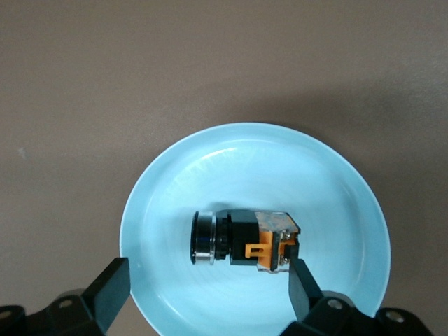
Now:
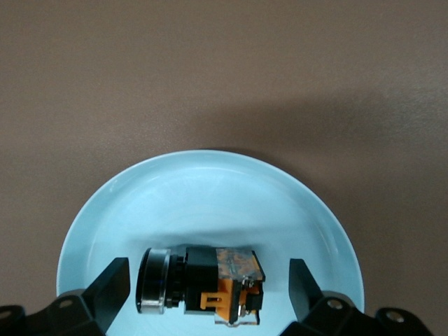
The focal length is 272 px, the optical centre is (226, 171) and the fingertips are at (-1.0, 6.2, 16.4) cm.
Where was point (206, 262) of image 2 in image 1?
[247, 219]
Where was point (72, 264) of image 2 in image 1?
[130, 230]
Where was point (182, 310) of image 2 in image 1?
[228, 262]
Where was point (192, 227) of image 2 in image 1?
[233, 194]
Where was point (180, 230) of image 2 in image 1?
[222, 197]
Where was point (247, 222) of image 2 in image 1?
[281, 187]
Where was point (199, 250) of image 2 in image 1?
[240, 212]
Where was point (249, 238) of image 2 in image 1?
[284, 202]
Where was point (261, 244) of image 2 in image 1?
[295, 207]
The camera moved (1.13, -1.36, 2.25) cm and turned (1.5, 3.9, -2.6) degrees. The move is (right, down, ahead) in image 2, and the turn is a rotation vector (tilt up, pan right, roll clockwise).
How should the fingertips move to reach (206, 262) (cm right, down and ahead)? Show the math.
Match in image 1: (247, 219)
Lens distortion: small
Without the rotation = (247, 219) rotated by (-1.5, -3.9, 2.6) degrees = (226, 227)
Parallax in y = 227 - 262 = -35 px
Pixels from centre = 227 - 171 = 56 px
Depth = (focal length · move down - pixels from centre · move ahead) / parallax = (272 · (-1.36) - 56 · 2.25) / (-35) = (-369.92 - 126) / (-35) = -495.92 / (-35) = 14.2 cm
Right of the camera = (x - centre x) · depth / focal length = (206 - 226) · 14.2 / 272 = -1.0 cm
Down from the camera = (y - centre y) · depth / focal length = (262 - 171) · 14.2 / 272 = 4.8 cm
Offset = (right, down, depth) - fingertips = (-1.0, 4.8, 14.2) - (-1.0, 6.2, 16.4) = (0.0, -1.4, -2.2) cm
Is that point where the fingertips would close? maybe
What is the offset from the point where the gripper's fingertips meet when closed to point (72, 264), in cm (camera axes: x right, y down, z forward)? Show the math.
Match in image 1: (130, 230)
Lens distortion: small
Without the rotation = (130, 230) rotated by (-1.5, -3.9, 2.6) degrees = (105, 234)
Parallax in x = 105 - 72 = 33 px
Pixels from centre = 105 - 226 = -121 px
Depth = (focal length · move right - pixels from centre · move ahead) / parallax = (272 · 1.13 - (-121) · 2.25) / 33 = (307.36 - (-272.25)) / 33 = 579.61 / 33 = 17.6 cm
Right of the camera = (x - centre x) · depth / focal length = (72 - 226) · 17.6 / 272 = -10.0 cm
Down from the camera = (y - centre y) · depth / focal length = (264 - 171) · 17.6 / 272 = 6.0 cm
Offset = (right, down, depth) - fingertips = (-10.0, 6.0, 17.6) - (-1.0, 6.2, 16.4) = (-9.0, -0.2, 1.2) cm
Is that point where the fingertips would close? no
